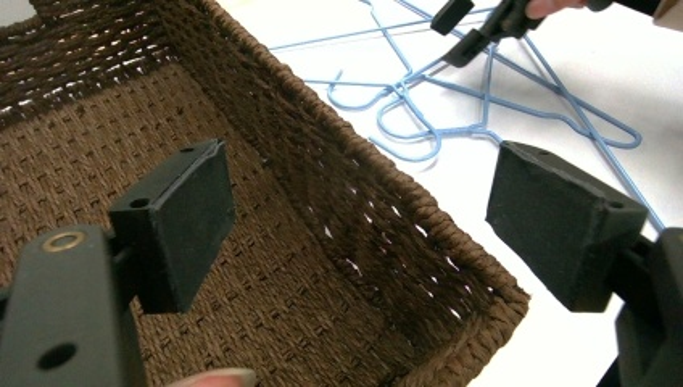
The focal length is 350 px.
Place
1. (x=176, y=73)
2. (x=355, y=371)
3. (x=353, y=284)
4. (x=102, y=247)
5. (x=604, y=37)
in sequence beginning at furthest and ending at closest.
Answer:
(x=604, y=37), (x=176, y=73), (x=353, y=284), (x=355, y=371), (x=102, y=247)

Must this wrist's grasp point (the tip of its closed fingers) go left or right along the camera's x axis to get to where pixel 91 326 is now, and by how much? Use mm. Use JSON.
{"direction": "left", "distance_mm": 41}

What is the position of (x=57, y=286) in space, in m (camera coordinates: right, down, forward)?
(-0.046, 0.015, 0.056)

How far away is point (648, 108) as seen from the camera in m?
0.354

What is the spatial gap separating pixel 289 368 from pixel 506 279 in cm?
14.1

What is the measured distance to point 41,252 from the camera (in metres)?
0.063

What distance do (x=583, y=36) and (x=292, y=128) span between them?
1.406 feet

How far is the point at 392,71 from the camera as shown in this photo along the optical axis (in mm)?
372

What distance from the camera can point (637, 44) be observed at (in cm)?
41.9

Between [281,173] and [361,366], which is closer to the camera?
[361,366]

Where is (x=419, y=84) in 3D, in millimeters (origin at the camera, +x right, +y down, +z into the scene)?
(81, -113, 363)

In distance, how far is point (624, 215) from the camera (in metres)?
0.068

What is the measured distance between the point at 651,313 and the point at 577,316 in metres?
0.202

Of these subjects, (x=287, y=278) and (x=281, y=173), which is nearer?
(x=287, y=278)

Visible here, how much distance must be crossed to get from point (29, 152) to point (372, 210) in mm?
297

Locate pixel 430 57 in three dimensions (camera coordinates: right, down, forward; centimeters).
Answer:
(10.0, -15.3, 39.0)

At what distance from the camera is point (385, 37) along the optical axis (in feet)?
1.340

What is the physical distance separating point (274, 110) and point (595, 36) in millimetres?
440

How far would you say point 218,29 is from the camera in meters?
0.214

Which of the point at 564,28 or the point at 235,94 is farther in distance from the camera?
the point at 564,28

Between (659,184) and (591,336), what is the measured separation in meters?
0.169

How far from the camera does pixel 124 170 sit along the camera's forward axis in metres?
0.277

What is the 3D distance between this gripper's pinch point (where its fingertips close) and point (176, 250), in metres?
0.054

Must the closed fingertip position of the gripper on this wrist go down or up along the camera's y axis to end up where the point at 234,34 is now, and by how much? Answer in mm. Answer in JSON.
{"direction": "up", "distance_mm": 84}

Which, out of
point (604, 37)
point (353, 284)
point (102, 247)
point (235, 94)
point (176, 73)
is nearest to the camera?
point (102, 247)

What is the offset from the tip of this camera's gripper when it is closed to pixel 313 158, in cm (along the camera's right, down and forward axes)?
(-2.0, -1.4, 8.5)

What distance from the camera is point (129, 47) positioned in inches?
13.01
